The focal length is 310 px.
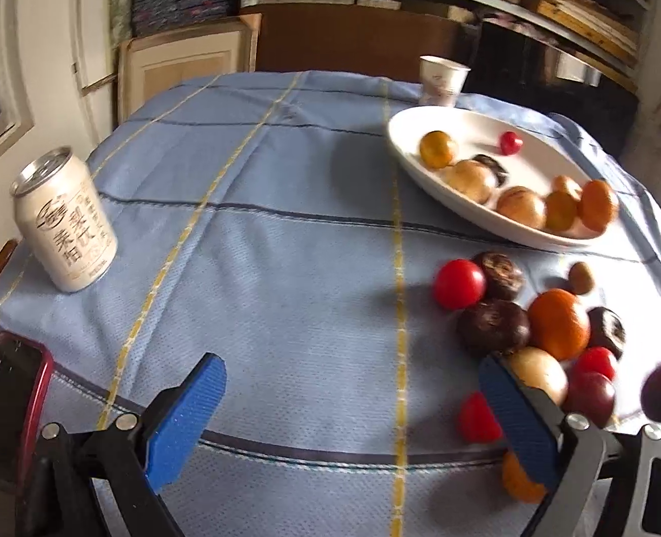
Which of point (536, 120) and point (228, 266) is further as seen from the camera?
point (536, 120)

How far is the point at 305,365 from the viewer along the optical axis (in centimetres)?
15.8

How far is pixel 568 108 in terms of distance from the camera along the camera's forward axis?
945mm

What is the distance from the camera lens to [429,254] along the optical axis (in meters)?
0.214

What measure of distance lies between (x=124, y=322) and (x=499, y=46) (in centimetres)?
136.8

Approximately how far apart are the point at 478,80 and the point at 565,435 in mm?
1317

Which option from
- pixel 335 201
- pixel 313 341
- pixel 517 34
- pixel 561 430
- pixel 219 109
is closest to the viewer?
pixel 561 430

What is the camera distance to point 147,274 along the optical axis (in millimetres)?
191

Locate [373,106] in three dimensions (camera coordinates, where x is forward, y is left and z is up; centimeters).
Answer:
(41.2, -6.0, 23.7)

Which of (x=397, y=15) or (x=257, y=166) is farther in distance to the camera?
(x=397, y=15)

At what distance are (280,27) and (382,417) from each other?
1331mm

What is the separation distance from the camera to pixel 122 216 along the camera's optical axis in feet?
0.751

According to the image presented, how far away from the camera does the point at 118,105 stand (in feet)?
3.446

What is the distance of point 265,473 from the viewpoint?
0.390 ft

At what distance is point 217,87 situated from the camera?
455mm

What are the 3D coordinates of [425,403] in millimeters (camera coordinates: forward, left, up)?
(145, -48, -70)

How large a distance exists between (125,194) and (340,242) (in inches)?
8.45

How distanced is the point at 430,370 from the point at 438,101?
0.418 m

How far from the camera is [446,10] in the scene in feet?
2.919

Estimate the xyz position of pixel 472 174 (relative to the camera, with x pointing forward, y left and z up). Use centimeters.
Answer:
(21.8, -10.9, 7.4)

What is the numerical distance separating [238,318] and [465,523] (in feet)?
0.542

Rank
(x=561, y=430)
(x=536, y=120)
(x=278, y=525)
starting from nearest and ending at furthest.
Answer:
(x=561, y=430), (x=278, y=525), (x=536, y=120)
